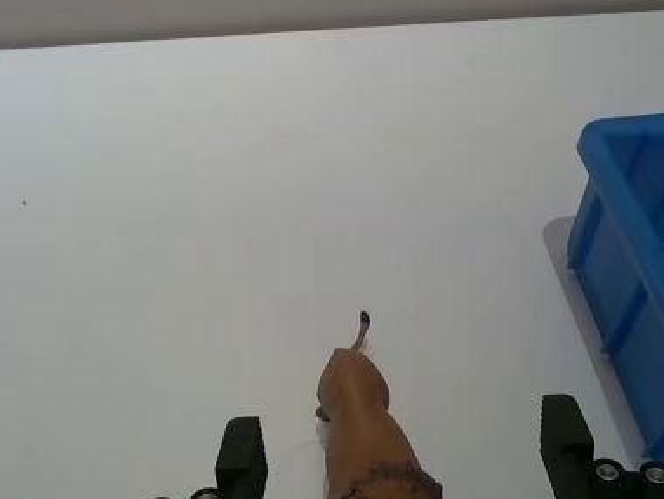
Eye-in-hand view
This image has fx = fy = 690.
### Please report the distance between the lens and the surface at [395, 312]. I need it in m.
0.302 m

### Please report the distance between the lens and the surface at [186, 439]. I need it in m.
0.267 m

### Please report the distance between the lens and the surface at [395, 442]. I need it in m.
0.204 m

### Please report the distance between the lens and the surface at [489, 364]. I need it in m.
0.286 m

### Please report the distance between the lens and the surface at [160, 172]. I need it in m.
0.351 m

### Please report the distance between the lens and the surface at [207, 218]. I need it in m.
0.333 m

